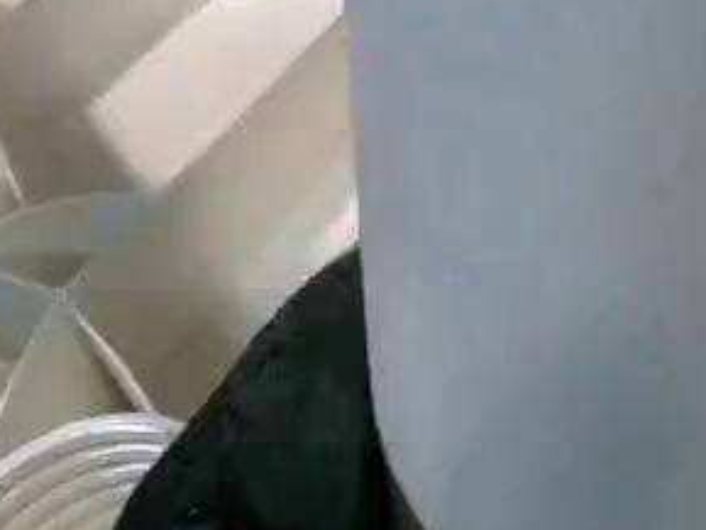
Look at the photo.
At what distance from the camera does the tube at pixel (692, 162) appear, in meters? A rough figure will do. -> 0.05m
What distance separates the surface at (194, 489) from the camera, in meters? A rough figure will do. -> 0.07m
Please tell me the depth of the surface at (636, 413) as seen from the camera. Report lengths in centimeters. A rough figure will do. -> 6cm
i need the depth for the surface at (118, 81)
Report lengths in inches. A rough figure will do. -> 14in
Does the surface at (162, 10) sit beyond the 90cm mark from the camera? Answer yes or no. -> no
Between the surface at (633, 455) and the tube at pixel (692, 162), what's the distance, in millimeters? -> 20mm
